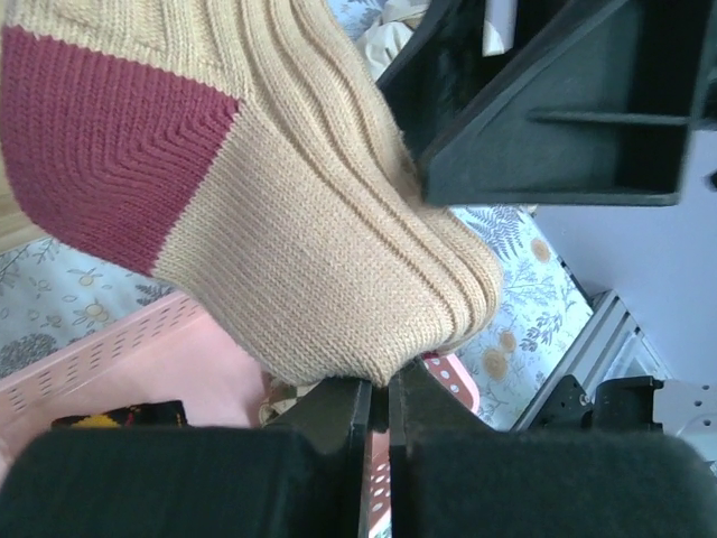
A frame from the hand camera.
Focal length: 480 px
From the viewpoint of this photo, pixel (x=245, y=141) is 11.2 centimetres away.
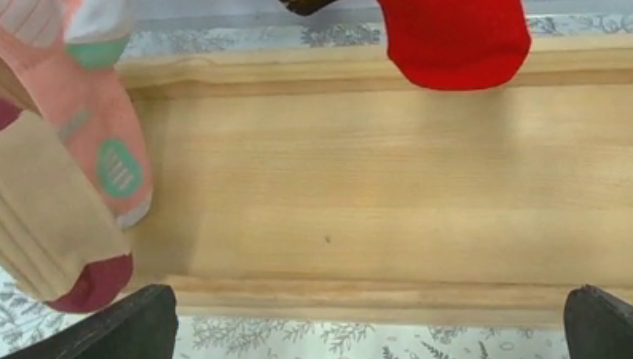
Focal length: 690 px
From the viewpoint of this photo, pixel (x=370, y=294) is 49.0 centimetres away.
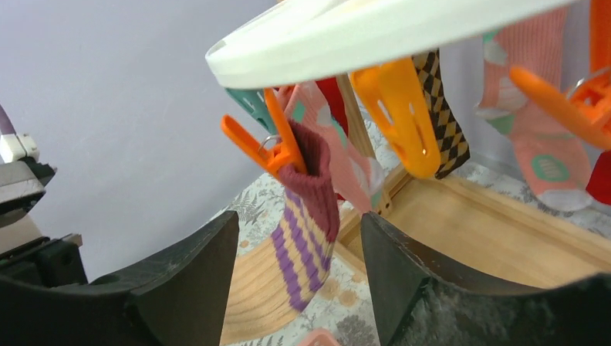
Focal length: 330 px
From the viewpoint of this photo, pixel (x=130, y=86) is 67.1 centimetres away.
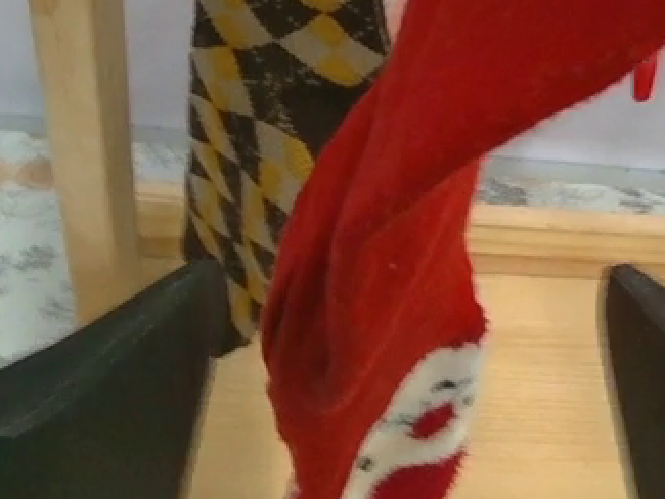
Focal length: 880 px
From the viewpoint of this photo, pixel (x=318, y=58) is 27.3 centimetres away.
